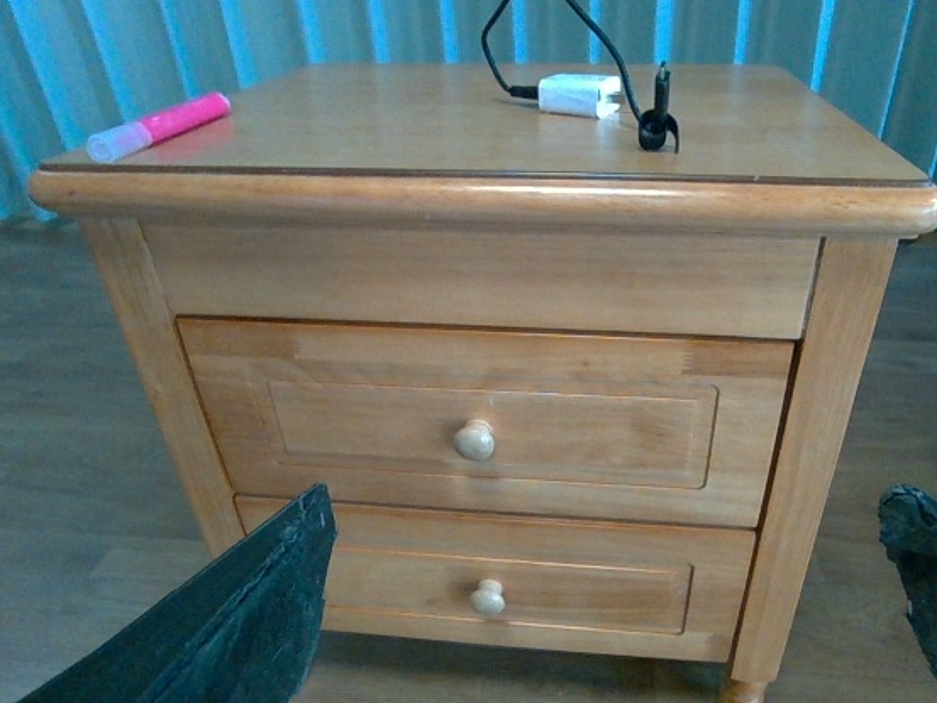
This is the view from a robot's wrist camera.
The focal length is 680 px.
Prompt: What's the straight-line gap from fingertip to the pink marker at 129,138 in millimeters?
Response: approximately 401 millimetres

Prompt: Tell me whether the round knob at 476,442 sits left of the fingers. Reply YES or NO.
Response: YES

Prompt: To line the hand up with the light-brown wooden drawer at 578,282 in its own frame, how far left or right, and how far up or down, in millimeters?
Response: 10 millimetres to the right and 83 millimetres down

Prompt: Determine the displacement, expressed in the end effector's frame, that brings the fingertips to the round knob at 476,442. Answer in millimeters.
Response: 50 millimetres to the left, 189 millimetres down and 257 millimetres forward

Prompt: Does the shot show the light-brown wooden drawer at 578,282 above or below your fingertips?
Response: above

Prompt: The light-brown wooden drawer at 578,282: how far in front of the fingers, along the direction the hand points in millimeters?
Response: approximately 264 millimetres

